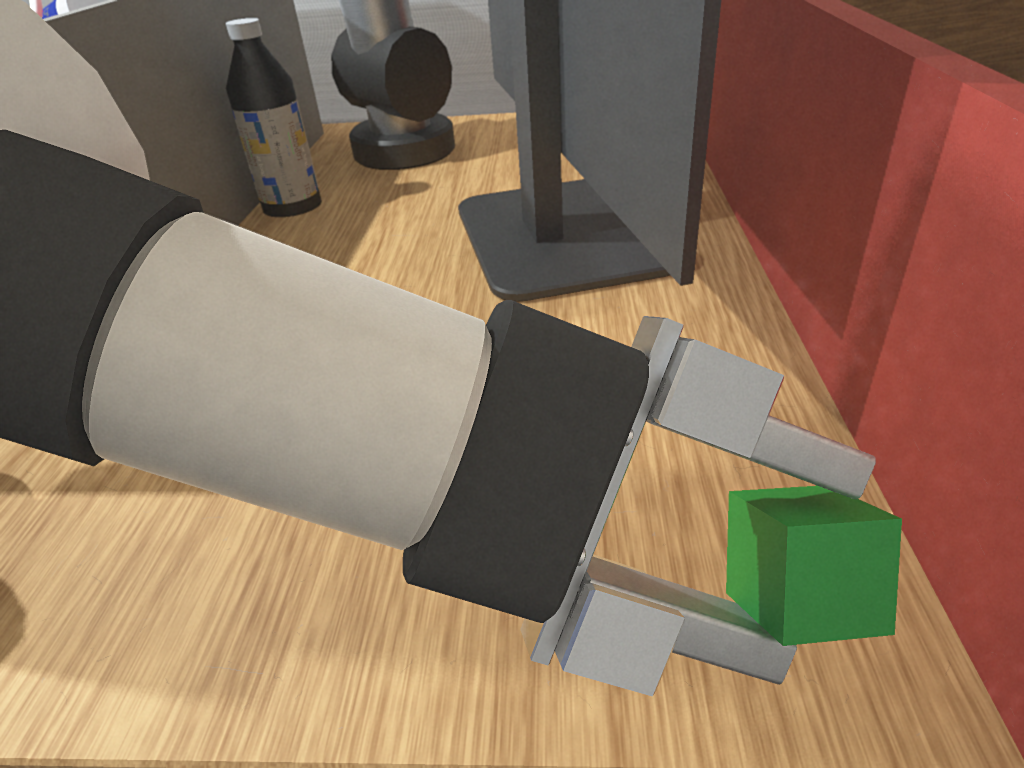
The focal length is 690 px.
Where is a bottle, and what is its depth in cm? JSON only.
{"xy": [270, 125], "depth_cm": 67.9}
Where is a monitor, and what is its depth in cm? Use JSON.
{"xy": [612, 129], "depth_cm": 44.7}
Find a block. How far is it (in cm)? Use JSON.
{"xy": [813, 564], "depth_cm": 18.7}
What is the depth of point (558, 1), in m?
0.509
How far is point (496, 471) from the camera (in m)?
0.170
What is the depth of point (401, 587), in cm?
33.9
